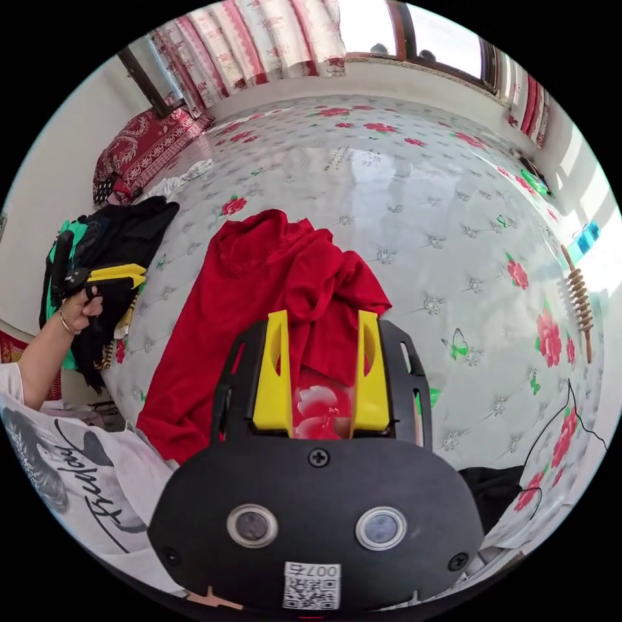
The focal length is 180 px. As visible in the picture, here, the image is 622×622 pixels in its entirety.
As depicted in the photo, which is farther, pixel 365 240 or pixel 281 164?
pixel 281 164

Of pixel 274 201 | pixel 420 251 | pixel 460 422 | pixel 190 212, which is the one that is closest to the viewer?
pixel 460 422

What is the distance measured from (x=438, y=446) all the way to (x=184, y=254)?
0.962m

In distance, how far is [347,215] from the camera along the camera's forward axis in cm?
48.3

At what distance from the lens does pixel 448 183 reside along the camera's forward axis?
47.4 cm

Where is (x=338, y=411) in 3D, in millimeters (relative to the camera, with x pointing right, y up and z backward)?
(56, -194, -346)

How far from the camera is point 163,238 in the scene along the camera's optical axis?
2.112 ft

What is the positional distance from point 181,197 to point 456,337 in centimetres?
135.6

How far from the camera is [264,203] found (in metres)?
0.560

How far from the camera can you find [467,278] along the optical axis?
0.371 meters

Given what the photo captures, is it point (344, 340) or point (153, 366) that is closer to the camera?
point (344, 340)

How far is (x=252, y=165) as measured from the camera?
2.232ft

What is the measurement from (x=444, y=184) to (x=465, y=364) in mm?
658

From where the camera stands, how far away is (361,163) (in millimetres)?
559

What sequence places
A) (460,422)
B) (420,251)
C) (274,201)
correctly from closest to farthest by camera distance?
1. (460,422)
2. (420,251)
3. (274,201)

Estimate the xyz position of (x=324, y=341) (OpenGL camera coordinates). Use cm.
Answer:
(2.7, -5.0, -37.8)

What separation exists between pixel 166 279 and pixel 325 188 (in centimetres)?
66.8

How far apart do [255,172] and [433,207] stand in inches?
29.20

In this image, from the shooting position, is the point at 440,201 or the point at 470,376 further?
the point at 440,201

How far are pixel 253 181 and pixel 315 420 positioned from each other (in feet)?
2.893

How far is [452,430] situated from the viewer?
0.283m

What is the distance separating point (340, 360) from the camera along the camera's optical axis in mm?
361

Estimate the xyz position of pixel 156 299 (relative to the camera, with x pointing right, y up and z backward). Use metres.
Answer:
(-0.575, 0.065, -0.528)
